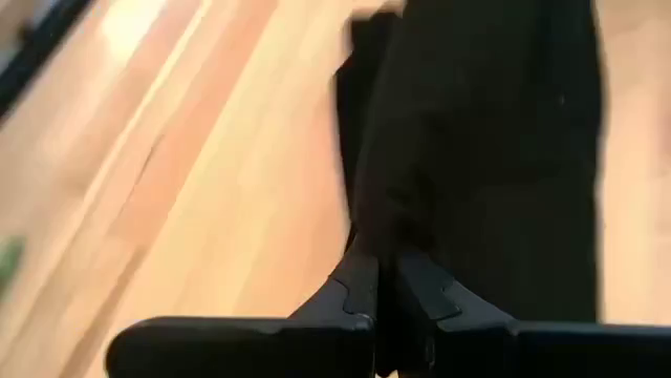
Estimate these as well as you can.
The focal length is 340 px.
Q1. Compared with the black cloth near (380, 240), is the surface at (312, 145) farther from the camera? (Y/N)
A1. Y

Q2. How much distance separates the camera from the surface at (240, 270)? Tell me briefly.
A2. About 10.9 inches from the camera.

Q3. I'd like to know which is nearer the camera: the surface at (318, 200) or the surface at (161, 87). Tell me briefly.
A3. The surface at (318, 200), by the look of it.

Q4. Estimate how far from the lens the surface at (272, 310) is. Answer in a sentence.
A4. I'd estimate 10.4 inches.

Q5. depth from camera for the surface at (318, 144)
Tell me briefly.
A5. Roughly 12.2 inches from the viewpoint.

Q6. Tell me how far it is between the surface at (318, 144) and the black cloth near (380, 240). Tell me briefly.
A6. About 8.8 inches, straight-line.

